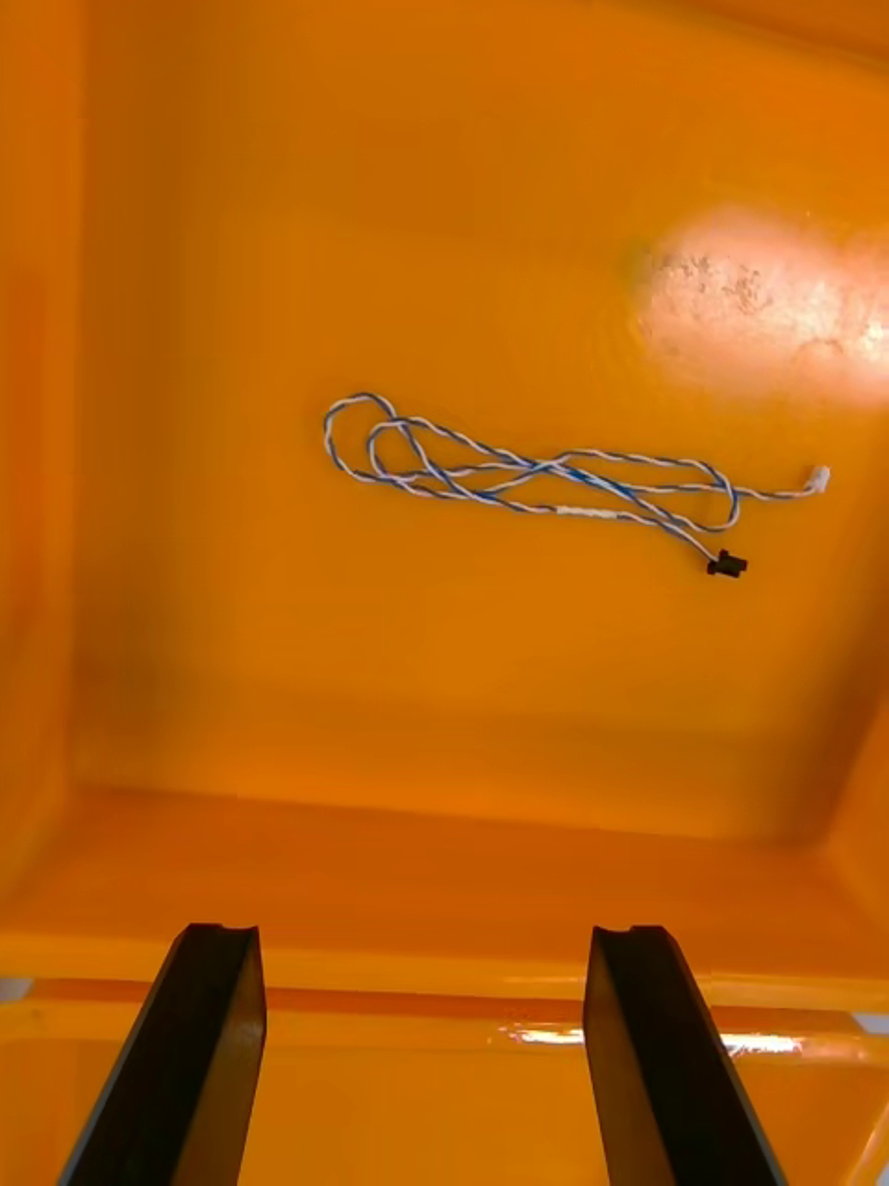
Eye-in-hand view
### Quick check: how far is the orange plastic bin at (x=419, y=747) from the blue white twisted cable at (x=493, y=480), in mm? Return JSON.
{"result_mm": 102}

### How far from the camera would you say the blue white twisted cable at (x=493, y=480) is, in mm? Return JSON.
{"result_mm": 238}

